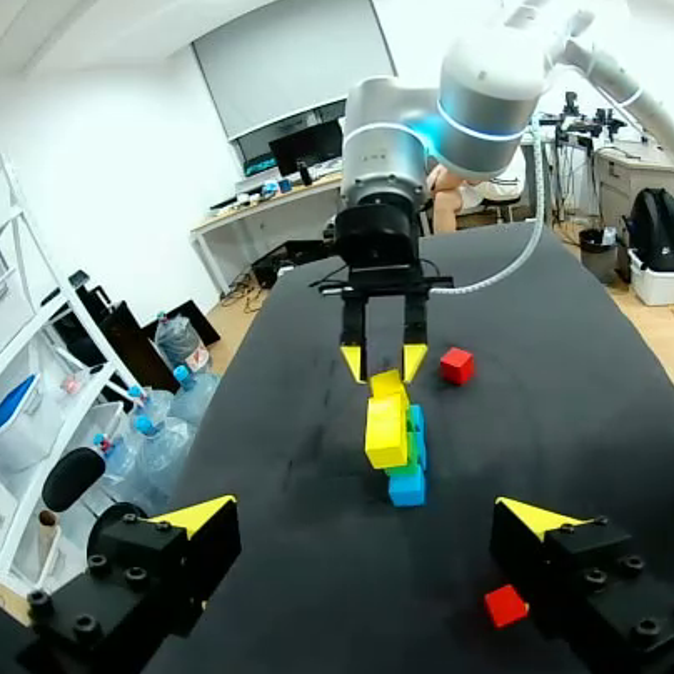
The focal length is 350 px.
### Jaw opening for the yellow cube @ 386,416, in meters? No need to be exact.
0.03 meters.

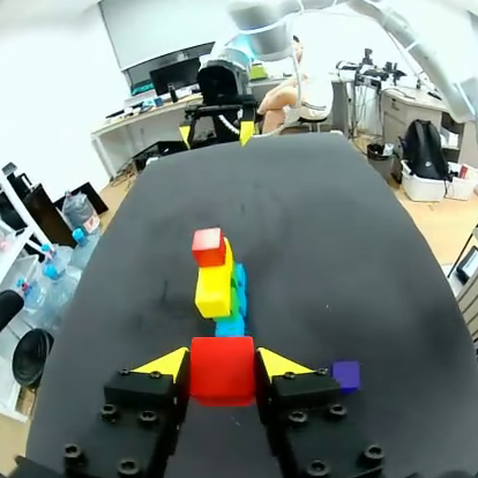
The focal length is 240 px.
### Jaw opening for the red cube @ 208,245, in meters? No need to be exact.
0.04 meters.

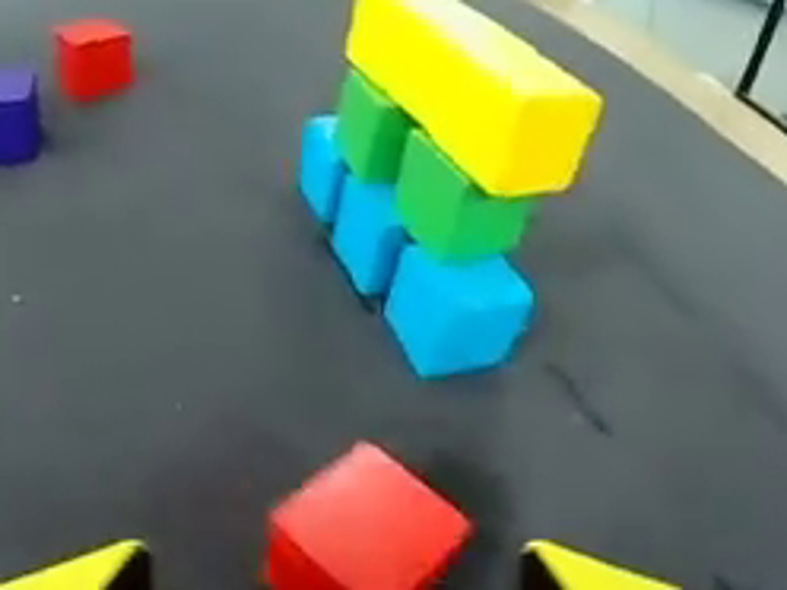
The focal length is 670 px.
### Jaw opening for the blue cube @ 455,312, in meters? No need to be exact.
0.04 meters.

